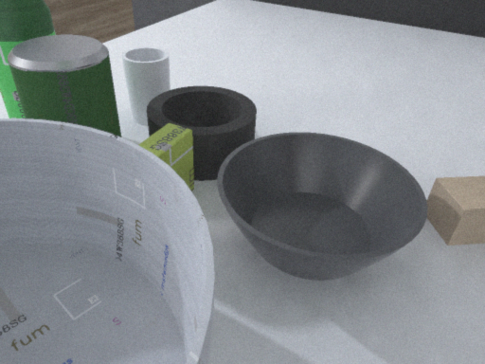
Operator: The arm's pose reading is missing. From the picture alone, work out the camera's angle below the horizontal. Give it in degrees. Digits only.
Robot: 36
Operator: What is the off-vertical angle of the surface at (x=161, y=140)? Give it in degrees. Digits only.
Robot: 90
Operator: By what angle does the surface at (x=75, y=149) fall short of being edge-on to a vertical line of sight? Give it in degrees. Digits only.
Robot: 2
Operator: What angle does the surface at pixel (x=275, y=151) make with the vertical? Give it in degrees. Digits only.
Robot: 26
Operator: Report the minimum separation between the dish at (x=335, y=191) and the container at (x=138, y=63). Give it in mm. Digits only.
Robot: 146
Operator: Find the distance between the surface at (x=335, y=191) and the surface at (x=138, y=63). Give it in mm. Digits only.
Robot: 230
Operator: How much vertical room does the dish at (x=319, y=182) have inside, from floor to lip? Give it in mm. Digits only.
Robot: 45
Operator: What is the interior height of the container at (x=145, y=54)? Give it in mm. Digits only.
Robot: 64
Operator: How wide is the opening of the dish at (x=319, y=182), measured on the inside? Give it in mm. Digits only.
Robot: 139
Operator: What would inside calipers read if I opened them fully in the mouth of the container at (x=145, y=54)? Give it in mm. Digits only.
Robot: 41
